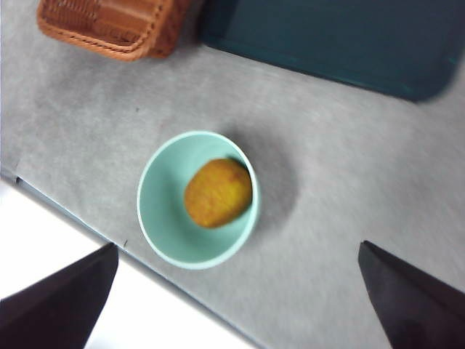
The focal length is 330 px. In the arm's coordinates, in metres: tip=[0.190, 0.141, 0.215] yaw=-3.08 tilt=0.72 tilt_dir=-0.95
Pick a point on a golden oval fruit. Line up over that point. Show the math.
Golden oval fruit: pixel (217, 193)
Spot straight below the gripper: (327, 250)
Gap right in the picture ≈ -0.084 m
Gap up in the picture ≈ 0.048 m
Picture right, in the arm's axes = (cos(yaw), sin(yaw)) = (cos(-3.08), sin(-3.08)) = (-0.998, -0.062)
Picture up, in the arm's axes = (-sin(yaw), cos(yaw)) = (0.062, -0.998)
Move = gap right × picture right + gap up × picture up = -0.084 × (-0.998, -0.062) + 0.048 × (0.062, -0.998) = (0.087, -0.043) m
Target = tip + move = (0.190, 0.141) + (0.087, -0.043) = (0.277, 0.098) m
Distance to move = √(0.087² + (-0.043)²) = 0.097 m
Already lined up (within 0.02 m)? 0.097 ≥ 0.02, so no
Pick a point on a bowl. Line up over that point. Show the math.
Bowl: pixel (156, 217)
Spot straight below the gripper: (327, 250)
Gap right in the picture ≈ -0.152 m
Gap up in the picture ≈ 0.028 m
Picture right, in the arm's axes = (cos(yaw), sin(yaw)) = (cos(-3.08), sin(-3.08)) = (-0.998, -0.062)
Picture up, in the arm's axes = (-sin(yaw), cos(yaw)) = (0.062, -0.998)
Move = gap right × picture right + gap up × picture up = -0.152 × (-0.998, -0.062) + 0.028 × (0.062, -0.998) = (0.153, -0.019) m
Target = tip + move = (0.190, 0.141) + (0.153, -0.019) = (0.343, 0.122) m
Distance to move = √(0.153² + (-0.019)²) = 0.154 m
Already lined up (within 0.02 m)? 0.154 ≥ 0.02, so no
